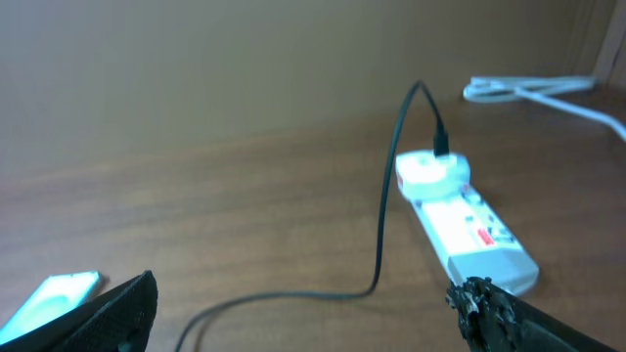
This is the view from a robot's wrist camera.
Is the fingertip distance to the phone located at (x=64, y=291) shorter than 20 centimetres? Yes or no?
no
